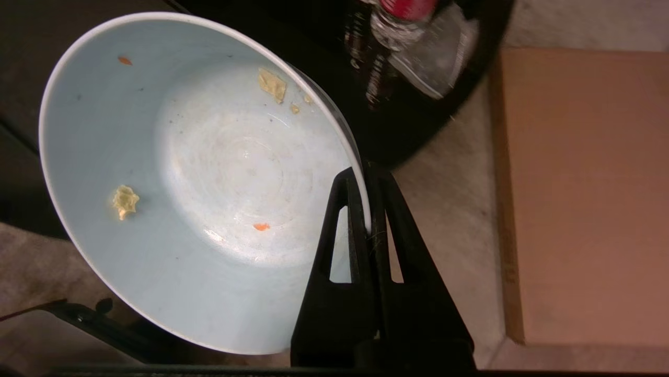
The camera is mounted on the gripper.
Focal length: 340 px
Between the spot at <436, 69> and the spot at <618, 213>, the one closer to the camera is the spot at <436, 69>.
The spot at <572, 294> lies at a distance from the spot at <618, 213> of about 20.9 centimeters.
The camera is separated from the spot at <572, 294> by 70.1 centimeters.
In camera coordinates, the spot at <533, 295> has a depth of 69.8 centimeters.
